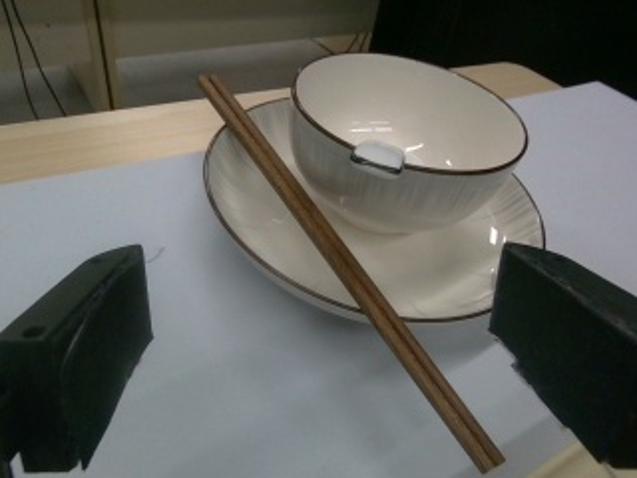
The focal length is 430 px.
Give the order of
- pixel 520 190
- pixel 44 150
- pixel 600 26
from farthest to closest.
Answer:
pixel 600 26 → pixel 44 150 → pixel 520 190

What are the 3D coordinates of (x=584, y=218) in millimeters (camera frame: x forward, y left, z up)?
(301, -174, 14)

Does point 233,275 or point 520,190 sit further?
point 520,190

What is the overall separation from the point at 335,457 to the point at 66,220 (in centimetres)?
17.0

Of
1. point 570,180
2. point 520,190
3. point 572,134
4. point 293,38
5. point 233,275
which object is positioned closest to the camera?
point 233,275

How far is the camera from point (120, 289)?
79 mm

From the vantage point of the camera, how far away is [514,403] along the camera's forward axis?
0.192 meters

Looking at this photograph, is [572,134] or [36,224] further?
[572,134]

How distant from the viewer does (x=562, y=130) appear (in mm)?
387

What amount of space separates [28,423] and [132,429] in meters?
0.104

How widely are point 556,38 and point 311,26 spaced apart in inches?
35.14

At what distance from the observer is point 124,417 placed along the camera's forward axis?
153 millimetres

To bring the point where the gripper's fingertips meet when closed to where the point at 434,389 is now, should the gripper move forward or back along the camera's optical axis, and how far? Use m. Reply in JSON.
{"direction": "forward", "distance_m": 0.034}

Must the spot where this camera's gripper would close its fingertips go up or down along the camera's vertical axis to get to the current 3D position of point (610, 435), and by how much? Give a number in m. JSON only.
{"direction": "down", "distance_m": 0.022}

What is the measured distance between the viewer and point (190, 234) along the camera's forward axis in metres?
0.222

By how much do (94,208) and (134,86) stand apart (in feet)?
4.423

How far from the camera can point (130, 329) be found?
82mm

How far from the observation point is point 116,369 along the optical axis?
76 mm

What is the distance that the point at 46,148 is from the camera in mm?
284

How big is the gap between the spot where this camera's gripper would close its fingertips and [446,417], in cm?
7.3

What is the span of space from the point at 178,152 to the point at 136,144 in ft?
0.102

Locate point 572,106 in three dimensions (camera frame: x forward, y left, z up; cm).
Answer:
(42.6, -23.6, 12.4)

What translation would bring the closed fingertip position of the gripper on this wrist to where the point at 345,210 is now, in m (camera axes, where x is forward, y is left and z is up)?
(0.094, -0.013, 0.021)

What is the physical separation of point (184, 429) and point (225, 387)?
0.022 meters

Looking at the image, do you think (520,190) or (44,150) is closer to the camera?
(520,190)

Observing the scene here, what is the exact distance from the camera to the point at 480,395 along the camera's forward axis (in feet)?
0.629

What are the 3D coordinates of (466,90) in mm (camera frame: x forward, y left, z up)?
(244, -80, 81)
